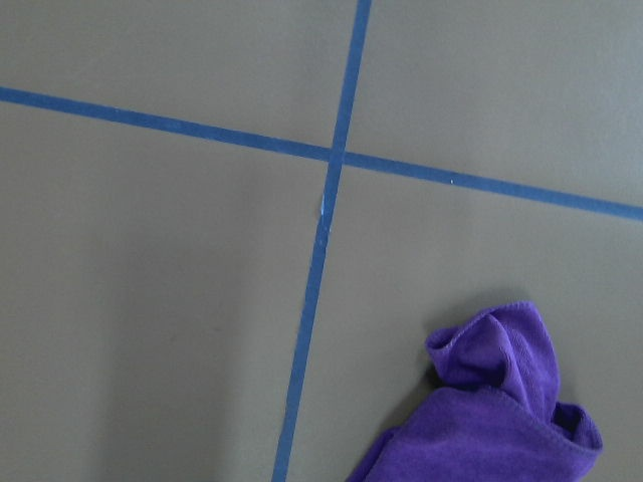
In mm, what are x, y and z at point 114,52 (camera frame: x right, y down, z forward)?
(-151, -135, 335)

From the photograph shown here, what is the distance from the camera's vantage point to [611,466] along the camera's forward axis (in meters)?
0.352

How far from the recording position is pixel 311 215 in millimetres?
341

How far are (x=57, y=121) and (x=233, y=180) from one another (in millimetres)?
132

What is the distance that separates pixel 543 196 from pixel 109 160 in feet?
1.054

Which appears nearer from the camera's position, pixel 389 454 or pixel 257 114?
pixel 389 454

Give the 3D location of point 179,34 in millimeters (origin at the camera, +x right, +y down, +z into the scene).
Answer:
(-104, -149, 337)

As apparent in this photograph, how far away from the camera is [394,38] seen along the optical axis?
13.62 inches

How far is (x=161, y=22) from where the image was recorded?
337 mm

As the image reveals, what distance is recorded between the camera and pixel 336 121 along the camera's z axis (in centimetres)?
34.3

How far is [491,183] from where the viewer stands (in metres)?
0.349

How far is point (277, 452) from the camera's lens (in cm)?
33.7

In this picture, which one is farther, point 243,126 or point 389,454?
point 243,126

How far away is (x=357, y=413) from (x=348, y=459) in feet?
0.112

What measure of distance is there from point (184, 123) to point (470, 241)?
228mm

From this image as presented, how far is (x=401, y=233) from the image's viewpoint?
0.345 metres

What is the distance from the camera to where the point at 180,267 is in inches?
13.20

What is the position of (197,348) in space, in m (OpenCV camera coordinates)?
(-0.090, 0.079, 0.335)

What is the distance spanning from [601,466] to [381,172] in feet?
0.918

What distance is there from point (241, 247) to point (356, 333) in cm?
10.5
